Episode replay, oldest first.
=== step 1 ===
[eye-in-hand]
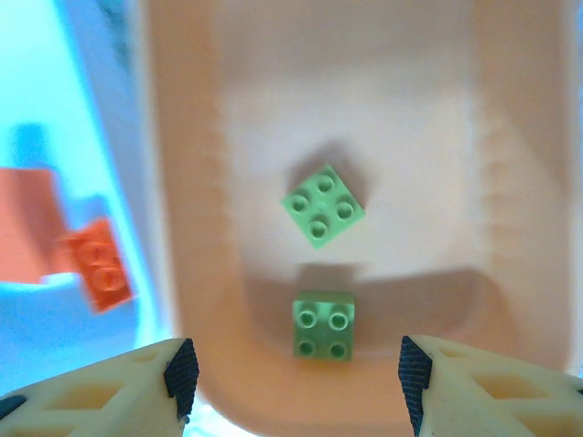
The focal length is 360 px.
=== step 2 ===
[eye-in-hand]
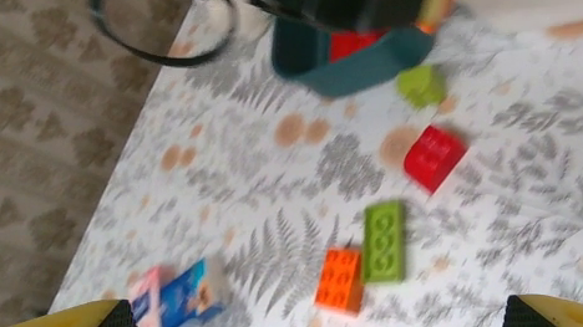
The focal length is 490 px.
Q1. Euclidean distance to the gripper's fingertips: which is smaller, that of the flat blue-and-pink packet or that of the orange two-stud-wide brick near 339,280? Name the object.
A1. the orange two-stud-wide brick

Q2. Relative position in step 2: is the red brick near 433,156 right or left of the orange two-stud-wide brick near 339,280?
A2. right

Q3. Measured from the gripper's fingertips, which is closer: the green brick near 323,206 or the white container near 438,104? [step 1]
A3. the green brick

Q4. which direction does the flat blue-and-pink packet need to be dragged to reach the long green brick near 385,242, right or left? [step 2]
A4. right

